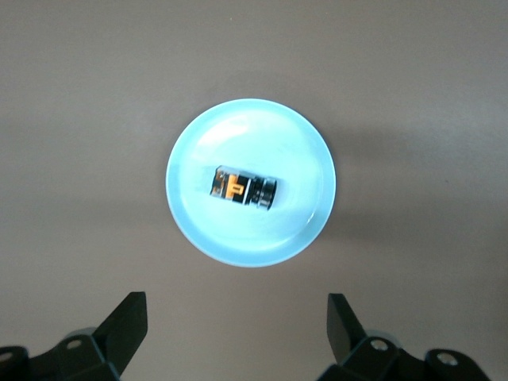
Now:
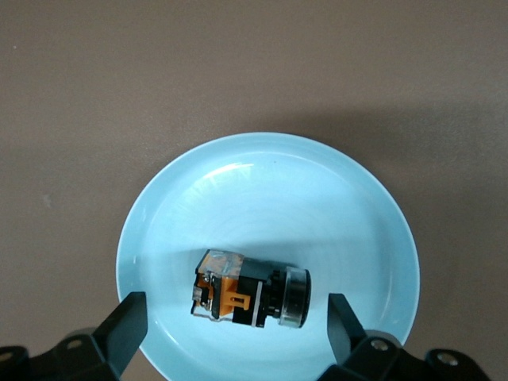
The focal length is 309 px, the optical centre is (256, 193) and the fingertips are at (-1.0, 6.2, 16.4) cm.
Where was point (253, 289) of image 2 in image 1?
[245, 183]
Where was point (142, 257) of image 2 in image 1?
[181, 166]
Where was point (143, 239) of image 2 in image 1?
[183, 156]
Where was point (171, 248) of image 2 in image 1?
[198, 162]
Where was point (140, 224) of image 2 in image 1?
[183, 147]
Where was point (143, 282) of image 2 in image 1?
[180, 180]
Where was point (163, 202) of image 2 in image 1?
[197, 135]
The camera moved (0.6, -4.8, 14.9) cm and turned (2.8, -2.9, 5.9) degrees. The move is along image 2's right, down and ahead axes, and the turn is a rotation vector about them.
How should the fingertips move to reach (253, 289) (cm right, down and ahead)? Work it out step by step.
Match in image 1: (245, 183)
Lens distortion: small
Without the rotation = (245, 183) rotated by (-2.8, 2.9, -5.9) degrees = (260, 198)
Shift in y = 198 - 289 = -91 px
Pixels from centre = 198 - 193 = 5 px
Depth = (focal length * move down - pixels from centre * move ahead) / shift = (309 * (-4.8) - 5 * 14.9) / (-91) = (-1483.2 - 74.5) / (-91) = -1557.7 / (-91) = 17.1 cm
Right of the camera = (x - centre x) * depth / focal length = (253 - 256) * 17.1 / 309 = -0.2 cm
Down from the camera = (y - centre y) * depth / focal length = (289 - 193) * 17.1 / 309 = 5.3 cm
From the fingertips = (right, down, depth) - fingertips = (-0.2, 5.3, 17.1) - (-1.0, 6.2, 16.4) = (0.8, -0.9, 0.7) cm
Would the fingertips close on that exact spot? maybe
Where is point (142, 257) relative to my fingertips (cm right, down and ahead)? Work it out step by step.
Match in image 1: (181, 166)
Lens distortion: small
Without the rotation = (181, 166) rotated by (-2.8, 2.9, -5.9) degrees = (196, 188)
Shift in y = 188 - 257 = -69 px
Pixels from centre = 188 - 193 = -5 px
Depth = (focal length * move down - pixels from centre * move ahead) / shift = (309 * (-4.8) - (-5) * 14.9) / (-69) = (-1483.2 - (-74.5)) / (-69) = -1408.7 / (-69) = 20.4 cm
Right of the camera = (x - centre x) * depth / focal length = (142 - 256) * 20.4 / 309 = -7.5 cm
Down from the camera = (y - centre y) * depth / focal length = (257 - 193) * 20.4 / 309 = 4.2 cm
From the fingertips = (right, down, depth) - fingertips = (-7.5, 4.2, 20.4) - (-1.0, 6.2, 16.4) = (-6.5, -2.0, 4.0) cm
Would the fingertips close on that exact spot? no
